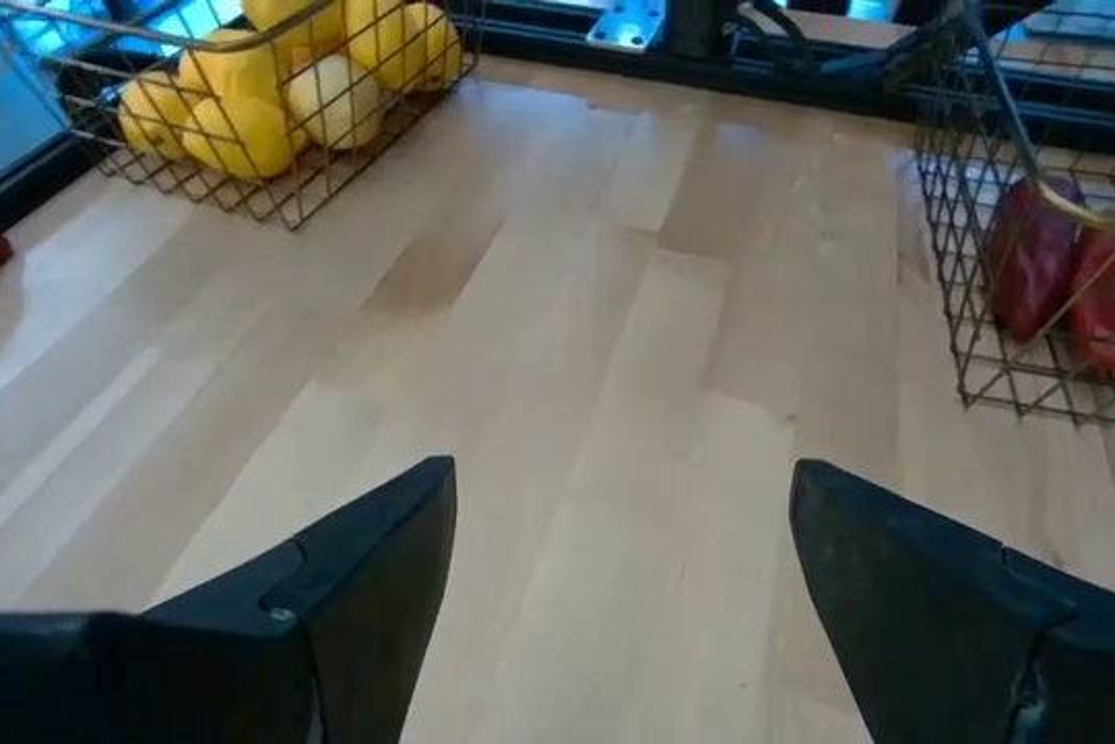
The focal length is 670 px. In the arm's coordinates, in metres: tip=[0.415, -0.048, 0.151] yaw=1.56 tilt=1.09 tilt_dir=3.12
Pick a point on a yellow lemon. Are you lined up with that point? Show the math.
Yellow lemon: pixel (240, 141)
Going straight down, the gripper lands: below the picture
Gap right in the picture ≈ -0.193 m
Gap up in the picture ≈ 0.295 m
Picture right, in the arm's axes = (cos(yaw), sin(yaw)) = (cos(1.56), sin(1.56)) = (0.011, 1.000)
Picture up, in the arm's axes = (-sin(yaw), cos(yaw)) = (-1.000, 0.011)
Move = gap right × picture right + gap up × picture up = -0.193 × (0.011, 1.000) + 0.295 × (-1.000, 0.011) = (-0.297, -0.190) m
Goal = tip + move = (0.415, -0.048) + (-0.297, -0.190) = (0.118, -0.238) m
Length of the move = √((-0.297)² + (-0.190)²) = 0.353 m
Lined up (within 0.02 m)? 0.353 ≥ 0.02, so no
